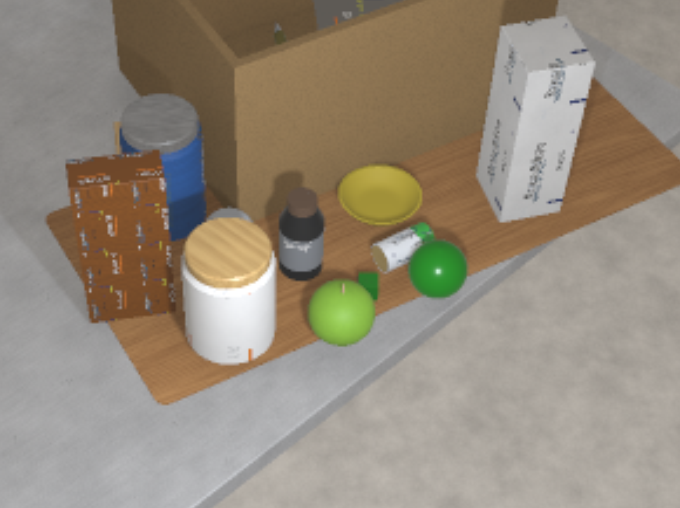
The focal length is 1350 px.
Q1. How far into the scene is the box at pixel 123,235, counting from the camera? Use a full sentence.
A1. In camera coordinates, the box at pixel 123,235 has a depth of 129 centimeters.

Q2. Of the point at 636,221 and the jar at pixel 228,291, which sits deeper in the scene? Use a full sentence.
A2. Of the pair the point at 636,221 and the jar at pixel 228,291, the one farther out is the point at 636,221.

Q3. Estimate the distance that separates the bowl at pixel 381,195 and the point at 153,270. Use a full sentence.
A3. The bowl at pixel 381,195 and the point at 153,270 sit about 30 centimeters from each other.

Q4. closer one? the ball at pixel 437,270 / the point at 563,258
Use a full sentence.
A4. The nearer to the camera, of the ball at pixel 437,270 and the point at 563,258, is the ball at pixel 437,270.

Q5. Say which is nearer to the lens: the point at 261,413 or the bowl at pixel 381,195. Use a full sentence.
A5. Out of the point at 261,413 and the bowl at pixel 381,195, closest to the camera is the point at 261,413.

Q6. Compute the depth of the point at 383,319 in camera coordinates. Use a full sentence.
A6. The point at 383,319 has a depth from the camera of 139 centimeters.

